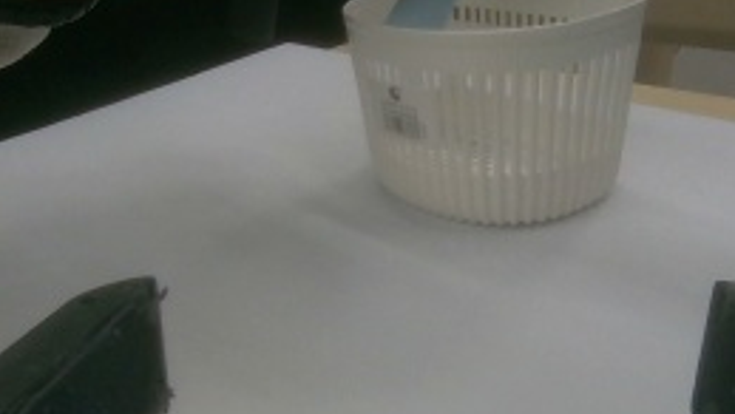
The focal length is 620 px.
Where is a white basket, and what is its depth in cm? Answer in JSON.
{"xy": [495, 94], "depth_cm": 28.3}
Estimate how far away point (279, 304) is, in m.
0.287
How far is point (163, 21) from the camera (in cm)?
64.3
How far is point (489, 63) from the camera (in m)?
0.274
